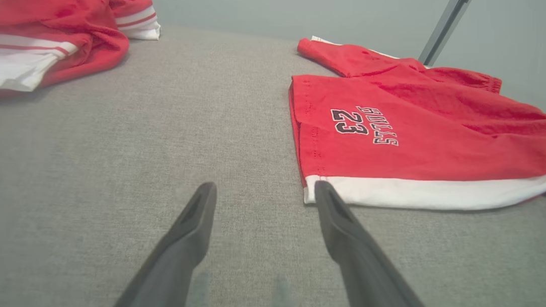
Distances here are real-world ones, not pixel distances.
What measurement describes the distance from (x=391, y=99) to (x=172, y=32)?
313mm

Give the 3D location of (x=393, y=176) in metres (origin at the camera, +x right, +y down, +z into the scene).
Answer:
(0.101, 0.020, 0.211)

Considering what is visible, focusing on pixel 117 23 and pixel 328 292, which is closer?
pixel 328 292

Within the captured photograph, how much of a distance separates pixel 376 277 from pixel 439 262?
15.1cm

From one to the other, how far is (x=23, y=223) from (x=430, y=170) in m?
0.30

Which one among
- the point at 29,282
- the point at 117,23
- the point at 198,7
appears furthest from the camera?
the point at 198,7

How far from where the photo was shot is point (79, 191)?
156 mm

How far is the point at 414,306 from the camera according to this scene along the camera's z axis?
2.22 inches

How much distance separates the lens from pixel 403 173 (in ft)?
0.70

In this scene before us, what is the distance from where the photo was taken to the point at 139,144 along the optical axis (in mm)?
188

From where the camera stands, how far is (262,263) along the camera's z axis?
15.3 centimetres

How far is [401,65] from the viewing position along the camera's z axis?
1.067ft

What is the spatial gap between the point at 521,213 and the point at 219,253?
263 mm

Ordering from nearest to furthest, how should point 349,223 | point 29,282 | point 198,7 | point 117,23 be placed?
point 349,223 → point 29,282 → point 117,23 → point 198,7

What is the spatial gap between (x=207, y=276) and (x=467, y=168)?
236mm

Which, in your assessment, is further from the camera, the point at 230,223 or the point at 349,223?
the point at 230,223

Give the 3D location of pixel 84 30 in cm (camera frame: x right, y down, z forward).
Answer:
(-18.7, -12.2, 23.7)

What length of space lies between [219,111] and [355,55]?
9.51 inches

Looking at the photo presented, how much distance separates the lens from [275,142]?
21.6cm

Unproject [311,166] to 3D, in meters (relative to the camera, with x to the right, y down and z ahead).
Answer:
(0.030, 0.010, 0.200)

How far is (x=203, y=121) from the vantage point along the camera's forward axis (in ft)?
0.71

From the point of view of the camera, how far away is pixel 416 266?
0.562 ft

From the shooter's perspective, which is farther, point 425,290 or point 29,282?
point 425,290
